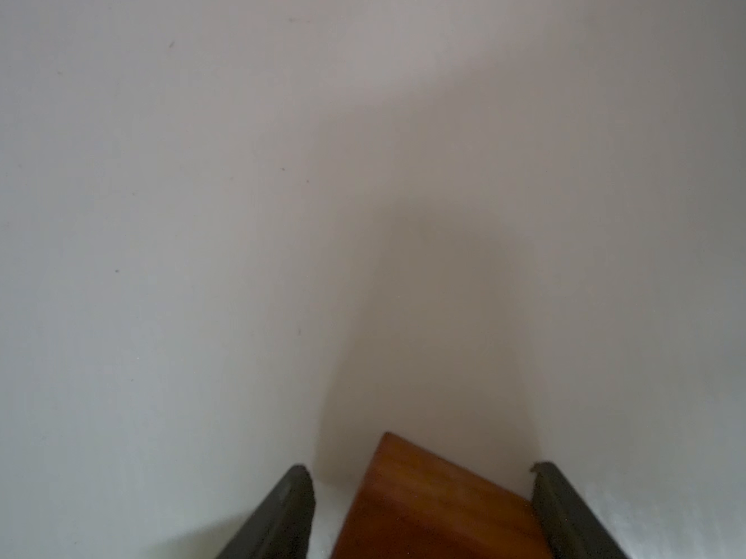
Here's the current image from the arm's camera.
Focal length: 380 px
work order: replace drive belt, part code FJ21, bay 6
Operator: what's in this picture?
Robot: a reddish-brown, smooth-looking block sits between two dark gripper fingers at the bottom, over a plain pale surface with soft shadows.
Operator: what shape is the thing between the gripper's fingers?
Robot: it looks like a block with flat faces and straight edges, though part of it is cut off.
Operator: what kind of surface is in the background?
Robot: it's a plain, off-white surface with a few tiny dark specks.
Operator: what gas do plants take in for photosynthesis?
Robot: carbon dioxide
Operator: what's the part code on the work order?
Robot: the part code is FJ21.
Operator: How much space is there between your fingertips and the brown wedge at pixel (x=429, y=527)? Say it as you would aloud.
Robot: Two centimetres
